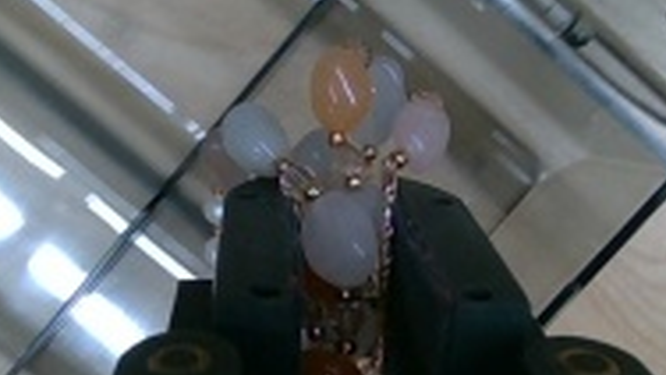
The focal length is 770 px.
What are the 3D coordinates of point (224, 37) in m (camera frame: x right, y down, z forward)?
(-0.023, -0.031, 0.161)

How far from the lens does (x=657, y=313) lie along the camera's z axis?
0.18 m

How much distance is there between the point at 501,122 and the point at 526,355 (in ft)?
0.33

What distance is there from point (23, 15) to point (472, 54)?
94 millimetres

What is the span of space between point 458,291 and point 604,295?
0.360ft

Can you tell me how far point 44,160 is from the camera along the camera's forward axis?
161 millimetres

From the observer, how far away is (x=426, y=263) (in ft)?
0.28

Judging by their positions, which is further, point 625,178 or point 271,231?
point 625,178

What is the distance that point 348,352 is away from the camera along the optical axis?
9.5 centimetres

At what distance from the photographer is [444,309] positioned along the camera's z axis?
7.7cm

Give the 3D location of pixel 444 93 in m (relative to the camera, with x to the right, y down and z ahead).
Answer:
(0.023, -0.020, 0.166)

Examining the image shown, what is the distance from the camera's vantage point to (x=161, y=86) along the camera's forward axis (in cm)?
16.1

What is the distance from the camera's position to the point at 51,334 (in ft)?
0.55

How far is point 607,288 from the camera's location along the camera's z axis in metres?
0.18

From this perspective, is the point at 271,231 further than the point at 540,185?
No

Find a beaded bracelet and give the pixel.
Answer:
[341,171]

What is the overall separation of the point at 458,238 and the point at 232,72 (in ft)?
0.28

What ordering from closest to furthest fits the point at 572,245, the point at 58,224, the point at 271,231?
the point at 271,231, the point at 572,245, the point at 58,224
